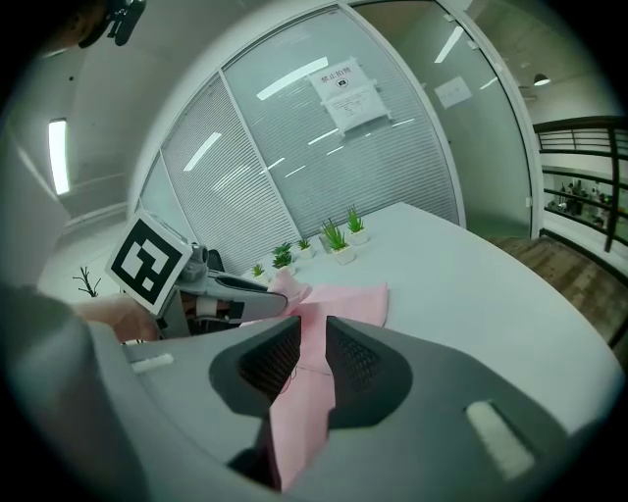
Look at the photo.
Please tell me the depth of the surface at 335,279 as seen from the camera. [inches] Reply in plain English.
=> Along the camera's viewing axis, the surface at 335,279 is 14.5 in out.
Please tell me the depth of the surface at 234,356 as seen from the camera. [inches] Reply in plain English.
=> Along the camera's viewing axis, the surface at 234,356 is 2.0 in out.
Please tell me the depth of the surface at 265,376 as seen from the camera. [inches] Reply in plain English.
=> Along the camera's viewing axis, the surface at 265,376 is 2.6 in out.
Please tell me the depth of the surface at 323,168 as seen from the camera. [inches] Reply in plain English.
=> Along the camera's viewing axis, the surface at 323,168 is 34.0 in out.
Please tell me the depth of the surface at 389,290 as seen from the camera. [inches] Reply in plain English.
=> Along the camera's viewing axis, the surface at 389,290 is 9.6 in out.
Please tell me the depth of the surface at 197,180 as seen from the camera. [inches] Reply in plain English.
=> Along the camera's viewing axis, the surface at 197,180 is 42.8 in out.
